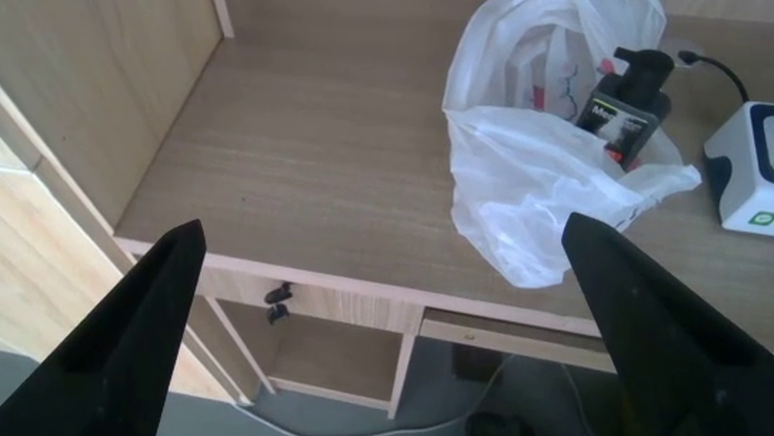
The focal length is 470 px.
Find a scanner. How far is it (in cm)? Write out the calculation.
Location: (759, 166)
Edge pixels: (749, 102), (749, 232)
Size in the image = 232 - 102 = 130 px
Actual size ≈ 12.5 cm
Distance = focal length * actual size / size in the image = 470 * 12.5 / 130 = 45.2 cm
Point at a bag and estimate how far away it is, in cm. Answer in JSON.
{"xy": [553, 200], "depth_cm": 37.6}
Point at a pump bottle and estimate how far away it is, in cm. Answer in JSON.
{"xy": [624, 109], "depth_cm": 41.2}
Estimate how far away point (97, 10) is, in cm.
40.0
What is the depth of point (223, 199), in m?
0.489
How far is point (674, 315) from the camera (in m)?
0.091
